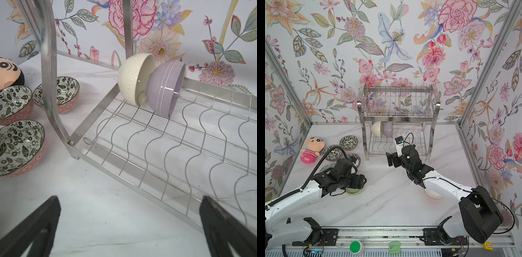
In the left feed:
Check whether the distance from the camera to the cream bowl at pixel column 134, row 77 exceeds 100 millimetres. Yes
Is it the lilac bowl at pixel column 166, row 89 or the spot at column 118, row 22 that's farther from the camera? The spot at column 118, row 22 is further away.
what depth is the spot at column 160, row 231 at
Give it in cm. I'd estimate 24 centimetres.
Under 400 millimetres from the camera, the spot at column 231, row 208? Yes
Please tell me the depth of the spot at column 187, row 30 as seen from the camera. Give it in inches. I'd estimate 15 inches.
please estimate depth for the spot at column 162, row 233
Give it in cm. Depth: 24 centimetres.
